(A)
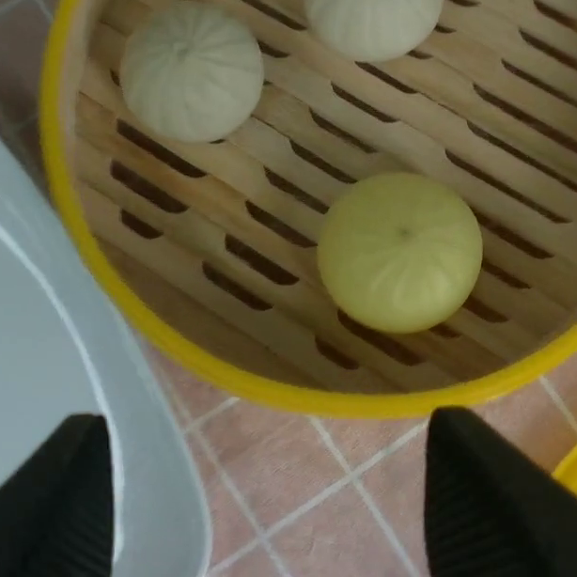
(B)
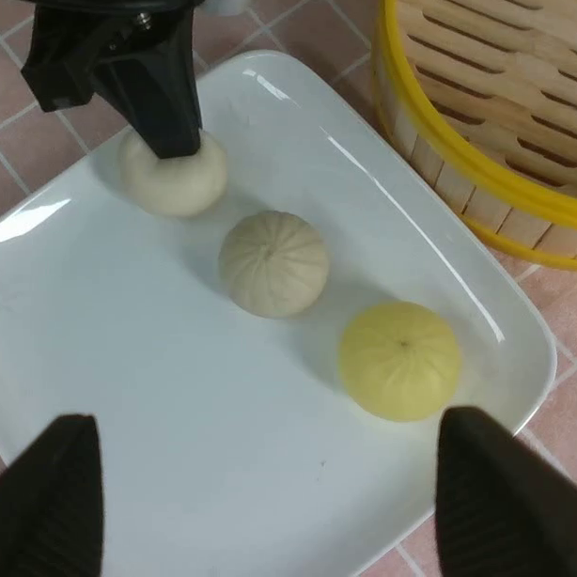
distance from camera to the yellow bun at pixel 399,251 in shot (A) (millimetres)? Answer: 266 millimetres
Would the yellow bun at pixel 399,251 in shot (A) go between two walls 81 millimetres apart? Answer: yep
